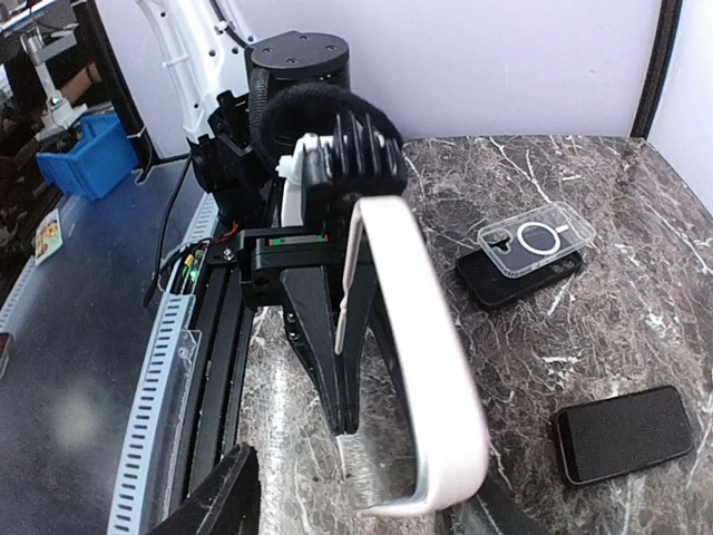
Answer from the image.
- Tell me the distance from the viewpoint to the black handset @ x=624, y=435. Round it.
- I'd estimate 0.26 m.
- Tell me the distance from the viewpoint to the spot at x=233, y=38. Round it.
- I'd estimate 0.25 m.
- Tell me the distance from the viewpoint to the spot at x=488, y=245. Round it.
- I'd estimate 0.41 m.
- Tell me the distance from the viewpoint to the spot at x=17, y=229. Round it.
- I'd estimate 1.82 m.
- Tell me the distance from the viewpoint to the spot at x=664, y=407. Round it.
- I'd estimate 0.26 m.
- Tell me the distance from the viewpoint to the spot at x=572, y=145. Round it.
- I'd estimate 0.57 m.
